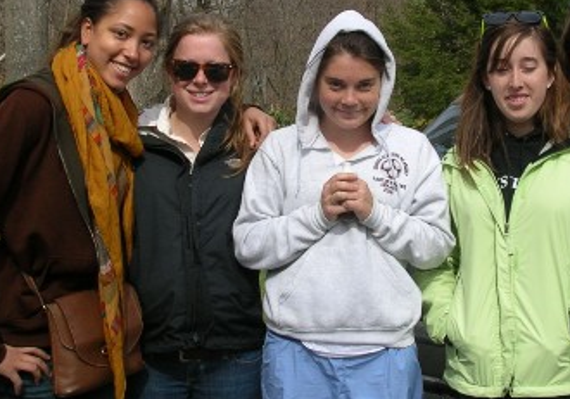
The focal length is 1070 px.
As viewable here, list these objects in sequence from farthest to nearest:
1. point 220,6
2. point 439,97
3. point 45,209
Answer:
point 220,6 → point 439,97 → point 45,209

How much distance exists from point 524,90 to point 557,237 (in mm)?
416

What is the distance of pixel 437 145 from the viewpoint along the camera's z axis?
5292 millimetres

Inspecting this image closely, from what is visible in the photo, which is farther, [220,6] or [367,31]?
[220,6]

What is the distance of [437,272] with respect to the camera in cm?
305

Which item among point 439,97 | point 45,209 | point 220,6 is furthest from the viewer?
point 220,6

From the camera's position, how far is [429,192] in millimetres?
2929

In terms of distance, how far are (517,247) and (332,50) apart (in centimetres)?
74

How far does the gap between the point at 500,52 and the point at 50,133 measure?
1.24 meters

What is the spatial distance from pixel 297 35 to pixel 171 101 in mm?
28903

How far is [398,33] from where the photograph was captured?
2076cm

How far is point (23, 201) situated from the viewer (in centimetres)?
283

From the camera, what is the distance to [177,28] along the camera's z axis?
3.15 metres

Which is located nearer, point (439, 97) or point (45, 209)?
point (45, 209)

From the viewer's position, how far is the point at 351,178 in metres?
2.83

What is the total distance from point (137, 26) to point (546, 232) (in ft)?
4.15

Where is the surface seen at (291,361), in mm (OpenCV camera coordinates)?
(17, 446, 2958)

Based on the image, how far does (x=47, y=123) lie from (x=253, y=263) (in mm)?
655

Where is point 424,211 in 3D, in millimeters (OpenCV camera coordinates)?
(381, 33, 2921)

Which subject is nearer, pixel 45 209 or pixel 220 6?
pixel 45 209

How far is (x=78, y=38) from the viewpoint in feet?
10.00

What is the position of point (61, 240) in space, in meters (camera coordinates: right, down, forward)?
(-0.58, 0.11, 2.85)

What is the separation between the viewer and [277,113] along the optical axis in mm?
18267
